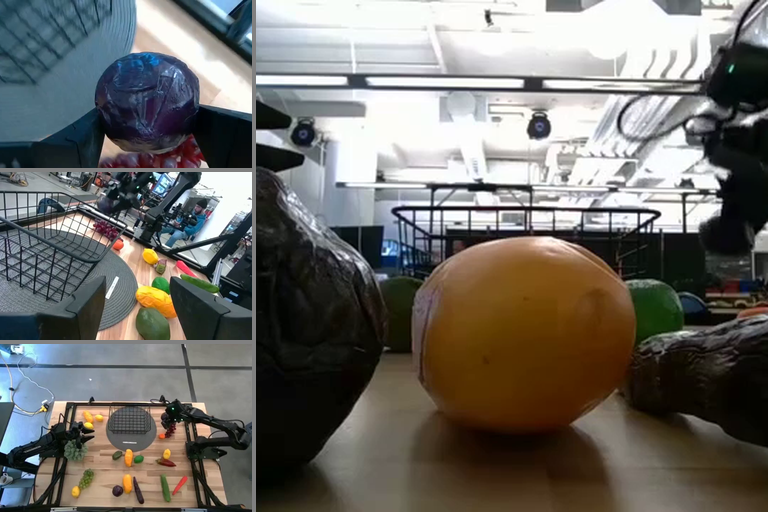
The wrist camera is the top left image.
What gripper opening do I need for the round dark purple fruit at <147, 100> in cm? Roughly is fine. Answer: 6
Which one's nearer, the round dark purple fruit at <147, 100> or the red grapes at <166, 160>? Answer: round dark purple fruit
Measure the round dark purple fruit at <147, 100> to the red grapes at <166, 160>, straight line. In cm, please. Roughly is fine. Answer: 12
